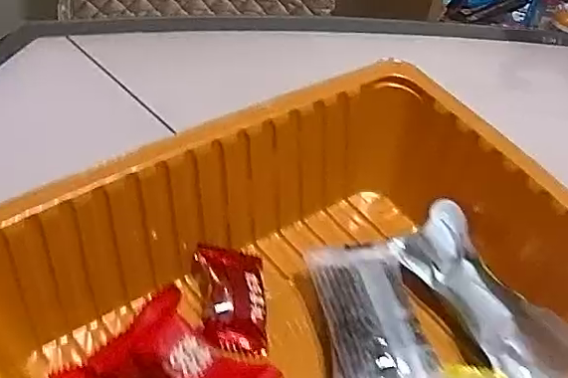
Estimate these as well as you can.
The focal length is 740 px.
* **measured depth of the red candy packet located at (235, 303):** 330 millimetres
